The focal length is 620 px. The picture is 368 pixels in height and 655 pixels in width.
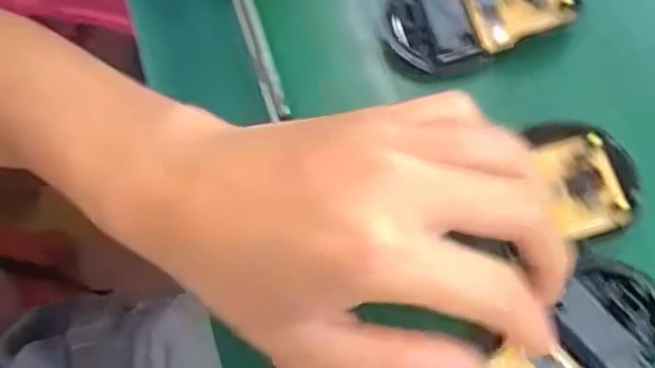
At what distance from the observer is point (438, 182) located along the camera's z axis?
0.581 feet

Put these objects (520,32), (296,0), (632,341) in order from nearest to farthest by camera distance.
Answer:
1. (632,341)
2. (520,32)
3. (296,0)

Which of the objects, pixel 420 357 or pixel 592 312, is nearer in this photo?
pixel 420 357

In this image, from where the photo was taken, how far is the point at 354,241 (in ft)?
0.561

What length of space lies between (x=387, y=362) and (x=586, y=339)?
0.086 metres

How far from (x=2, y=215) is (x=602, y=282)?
1.173m

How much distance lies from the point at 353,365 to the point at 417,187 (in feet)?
0.203

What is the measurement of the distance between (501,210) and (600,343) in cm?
9.0

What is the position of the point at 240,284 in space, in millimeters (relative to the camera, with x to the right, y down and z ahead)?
(-25, 30, 191)

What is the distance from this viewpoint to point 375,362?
0.641ft

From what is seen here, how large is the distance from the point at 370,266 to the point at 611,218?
133 mm

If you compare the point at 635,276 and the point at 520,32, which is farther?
the point at 520,32

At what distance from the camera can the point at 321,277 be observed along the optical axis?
0.564ft

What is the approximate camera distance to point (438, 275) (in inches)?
6.67

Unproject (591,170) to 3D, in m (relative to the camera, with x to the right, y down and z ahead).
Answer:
(0.112, -0.006, 0.251)

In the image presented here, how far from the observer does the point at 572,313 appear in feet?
0.758

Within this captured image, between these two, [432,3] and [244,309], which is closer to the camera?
[244,309]

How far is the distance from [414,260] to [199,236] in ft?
0.218

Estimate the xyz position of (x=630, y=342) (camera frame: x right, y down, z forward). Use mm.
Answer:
(117, 62, 227)

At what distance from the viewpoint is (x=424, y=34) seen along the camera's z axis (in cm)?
27.9

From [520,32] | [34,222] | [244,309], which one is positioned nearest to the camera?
[244,309]

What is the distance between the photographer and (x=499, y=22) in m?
0.284

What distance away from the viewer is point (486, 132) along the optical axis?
19.5cm
